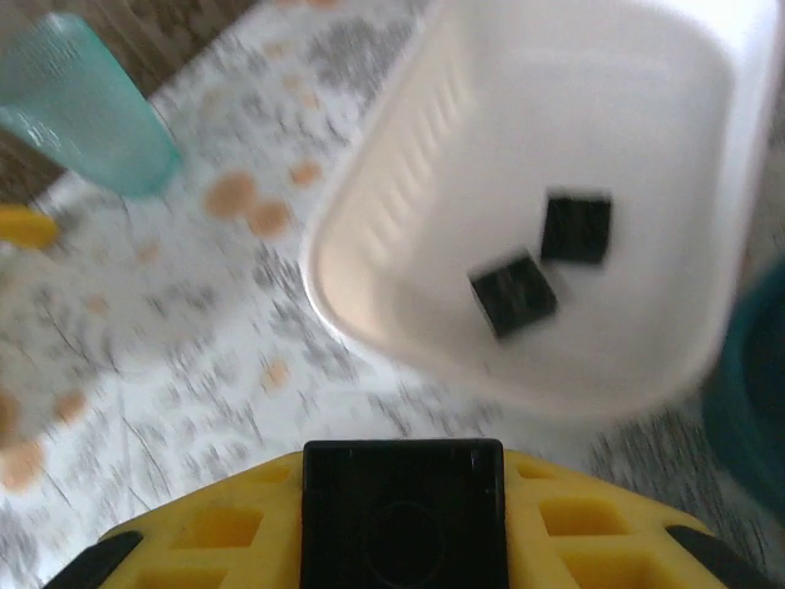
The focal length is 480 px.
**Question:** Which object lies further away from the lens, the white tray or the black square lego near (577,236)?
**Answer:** white tray

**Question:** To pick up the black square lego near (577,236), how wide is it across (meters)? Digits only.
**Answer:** 0.030

